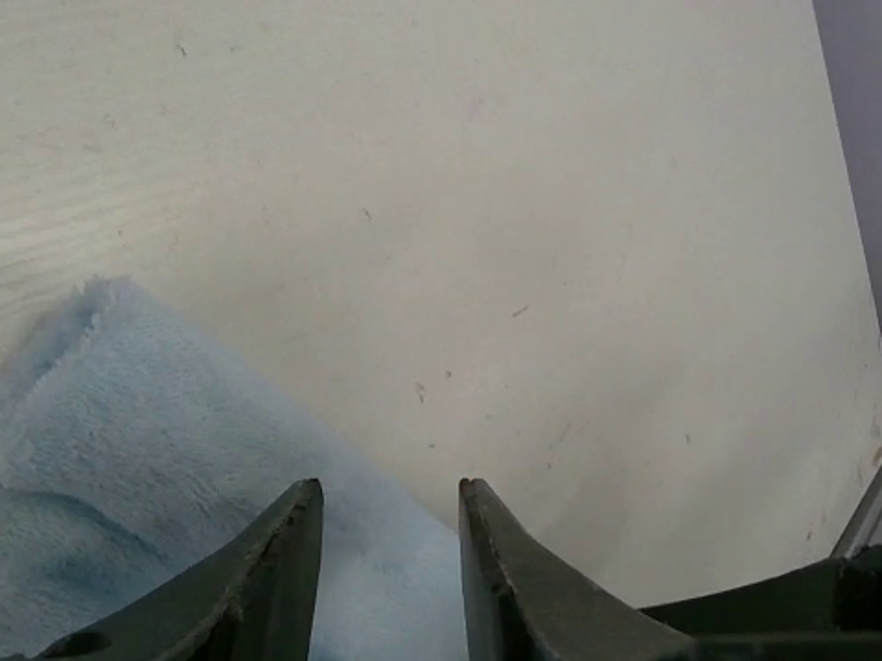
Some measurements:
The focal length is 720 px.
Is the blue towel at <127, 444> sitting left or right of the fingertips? left
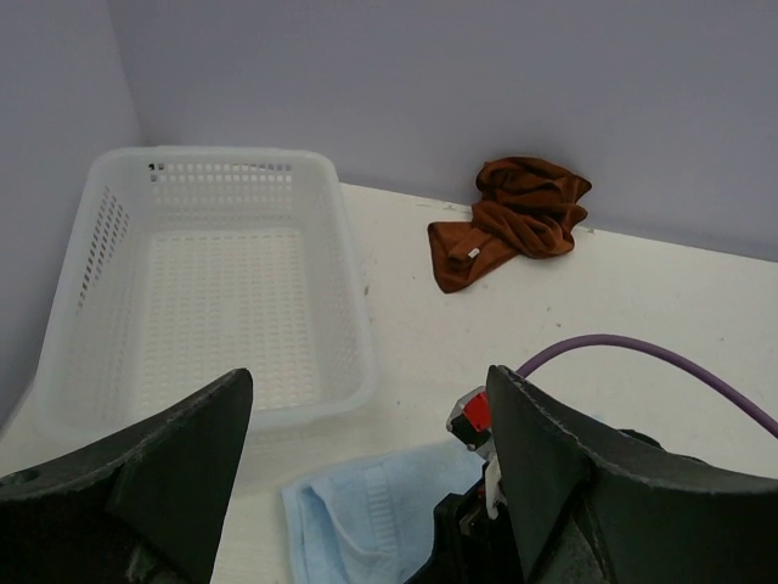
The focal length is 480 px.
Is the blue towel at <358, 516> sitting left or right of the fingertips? left
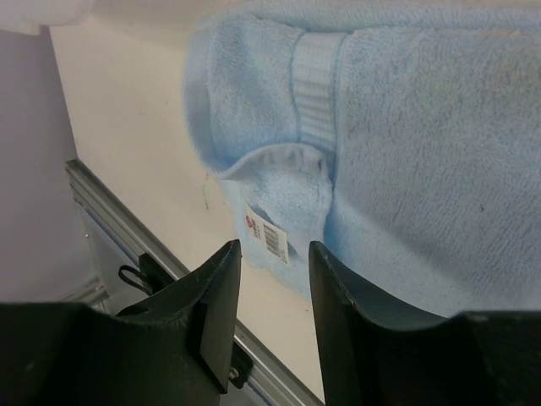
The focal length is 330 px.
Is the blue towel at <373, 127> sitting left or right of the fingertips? right
